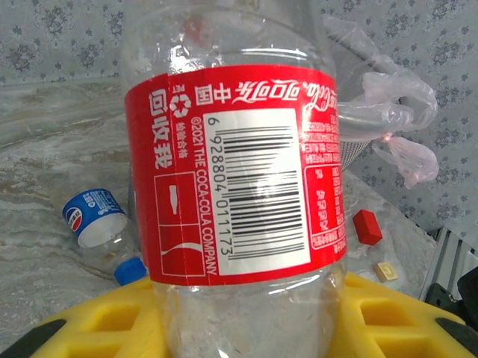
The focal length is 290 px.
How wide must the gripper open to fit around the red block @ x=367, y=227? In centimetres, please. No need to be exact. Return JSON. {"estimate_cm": 4}
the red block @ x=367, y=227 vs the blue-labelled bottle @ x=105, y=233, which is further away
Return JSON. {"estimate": "red block"}
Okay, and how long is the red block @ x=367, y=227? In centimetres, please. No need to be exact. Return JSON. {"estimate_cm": 6}
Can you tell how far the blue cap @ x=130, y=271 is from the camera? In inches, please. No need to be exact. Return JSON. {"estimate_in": 12}
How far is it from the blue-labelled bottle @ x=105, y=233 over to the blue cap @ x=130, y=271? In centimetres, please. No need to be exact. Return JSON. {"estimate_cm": 5}
